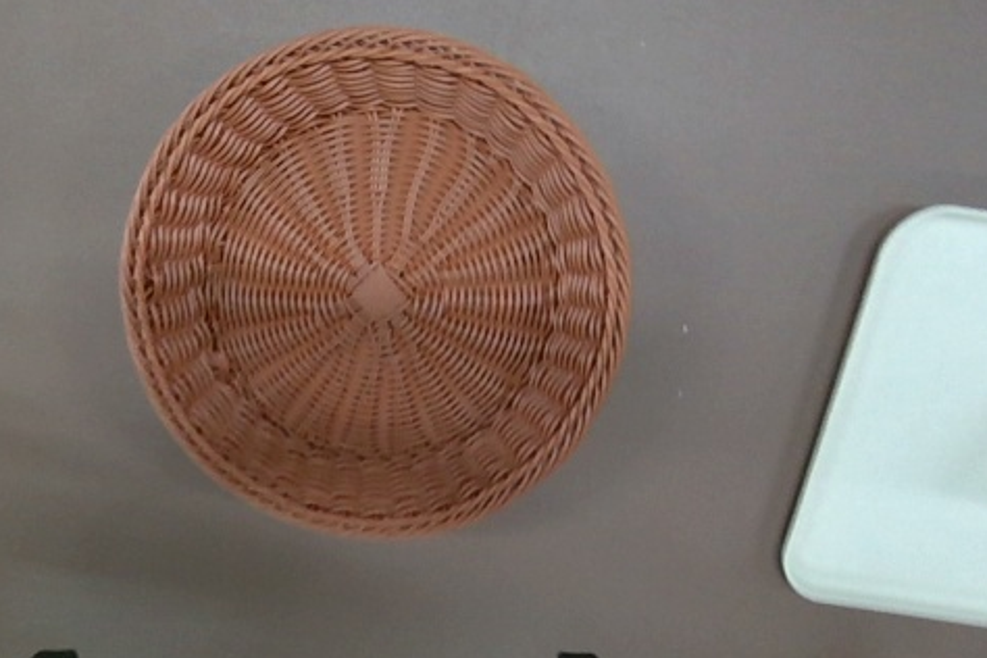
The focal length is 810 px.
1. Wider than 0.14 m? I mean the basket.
yes
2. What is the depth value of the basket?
around 0.498 m
